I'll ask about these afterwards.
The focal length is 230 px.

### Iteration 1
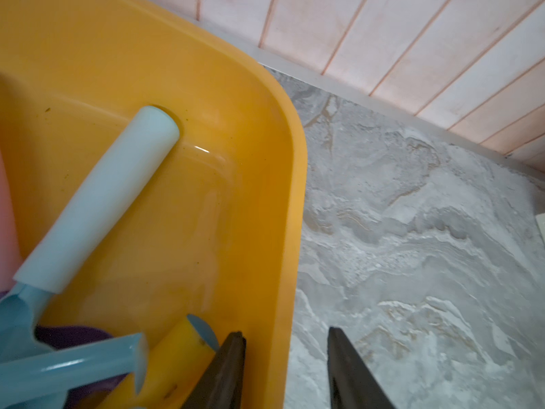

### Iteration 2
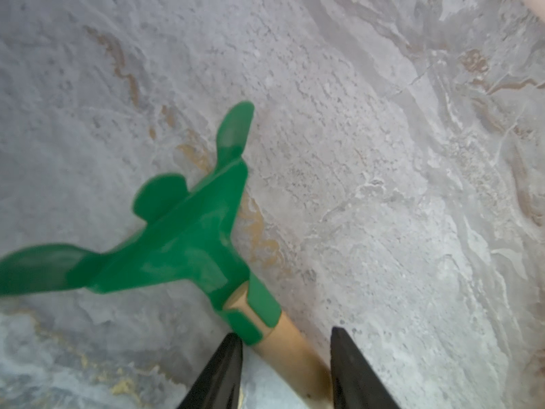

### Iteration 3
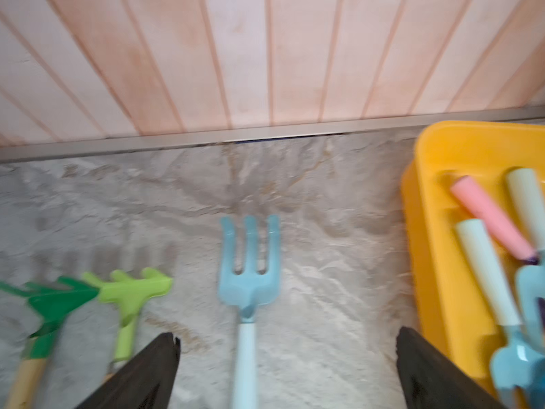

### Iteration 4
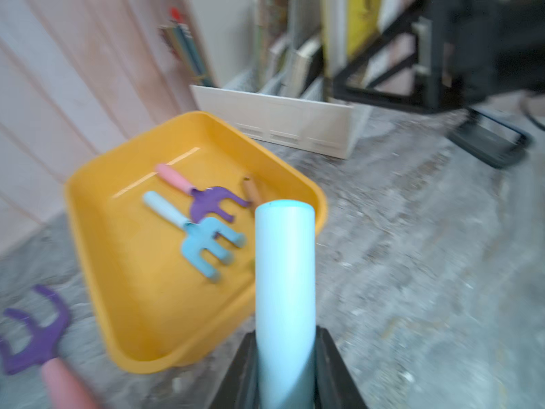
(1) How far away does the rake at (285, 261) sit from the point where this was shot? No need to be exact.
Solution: 8 cm
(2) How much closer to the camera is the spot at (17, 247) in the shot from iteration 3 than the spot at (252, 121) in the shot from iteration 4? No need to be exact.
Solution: 15 cm
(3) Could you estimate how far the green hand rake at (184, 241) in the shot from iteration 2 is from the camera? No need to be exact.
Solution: 9 cm
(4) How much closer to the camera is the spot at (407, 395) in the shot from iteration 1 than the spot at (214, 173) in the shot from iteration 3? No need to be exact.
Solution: 14 cm
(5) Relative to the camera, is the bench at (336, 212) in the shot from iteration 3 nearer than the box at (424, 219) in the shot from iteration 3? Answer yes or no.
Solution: no
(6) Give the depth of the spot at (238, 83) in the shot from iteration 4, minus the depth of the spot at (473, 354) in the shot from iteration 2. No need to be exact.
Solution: 34 cm
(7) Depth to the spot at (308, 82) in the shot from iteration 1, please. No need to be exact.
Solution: 24 cm
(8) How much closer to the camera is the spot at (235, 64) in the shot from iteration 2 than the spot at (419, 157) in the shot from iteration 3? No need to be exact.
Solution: 11 cm
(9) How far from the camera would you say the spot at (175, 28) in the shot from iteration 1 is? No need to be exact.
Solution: 11 cm
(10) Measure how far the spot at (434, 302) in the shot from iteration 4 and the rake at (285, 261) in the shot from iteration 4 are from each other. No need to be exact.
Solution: 24 cm
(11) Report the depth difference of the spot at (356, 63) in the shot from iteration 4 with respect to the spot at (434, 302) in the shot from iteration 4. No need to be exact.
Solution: -7 cm
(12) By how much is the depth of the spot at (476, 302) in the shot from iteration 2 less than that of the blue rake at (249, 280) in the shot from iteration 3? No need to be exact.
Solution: 11 cm
